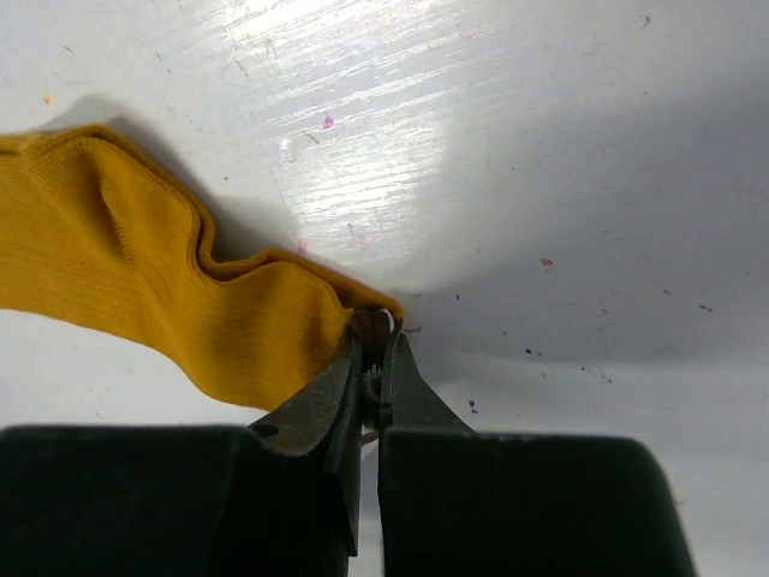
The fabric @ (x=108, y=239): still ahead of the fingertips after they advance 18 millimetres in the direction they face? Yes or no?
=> Yes.
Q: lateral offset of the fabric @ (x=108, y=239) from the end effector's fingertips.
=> Left: 9.3 centimetres.
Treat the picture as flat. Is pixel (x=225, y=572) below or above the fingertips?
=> Below.
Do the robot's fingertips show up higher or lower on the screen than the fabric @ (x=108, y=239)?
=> Lower.
